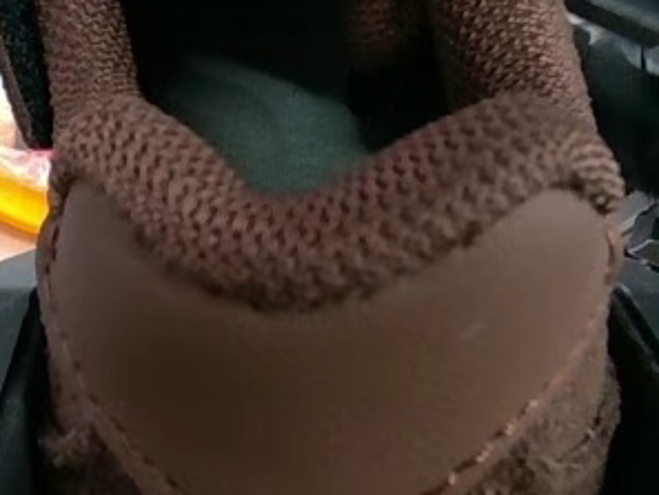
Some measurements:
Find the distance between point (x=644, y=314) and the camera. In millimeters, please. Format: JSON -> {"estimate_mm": 81}
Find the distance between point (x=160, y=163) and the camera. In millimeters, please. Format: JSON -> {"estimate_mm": 60}
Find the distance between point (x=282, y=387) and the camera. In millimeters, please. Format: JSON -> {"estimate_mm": 57}
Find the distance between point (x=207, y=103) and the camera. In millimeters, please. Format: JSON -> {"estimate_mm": 82}
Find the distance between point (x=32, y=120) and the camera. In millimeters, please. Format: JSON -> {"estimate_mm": 74}
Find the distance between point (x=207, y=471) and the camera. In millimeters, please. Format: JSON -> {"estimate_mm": 60}
